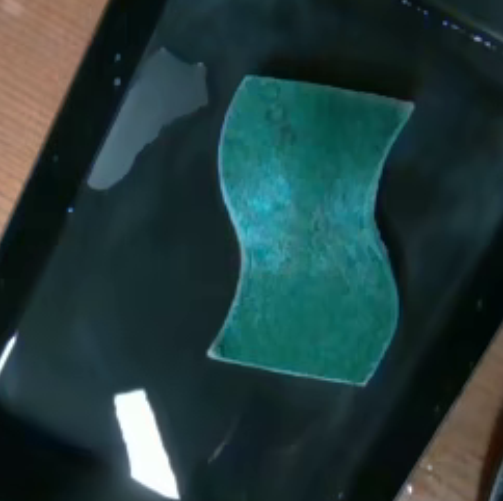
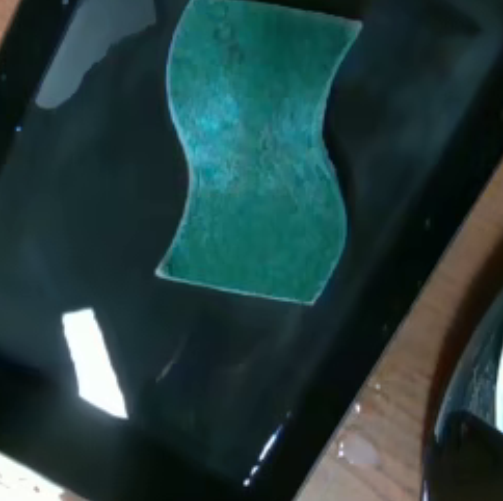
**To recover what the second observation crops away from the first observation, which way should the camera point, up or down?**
up

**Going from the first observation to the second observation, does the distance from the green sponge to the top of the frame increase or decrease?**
decrease

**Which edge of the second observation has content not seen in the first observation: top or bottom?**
bottom

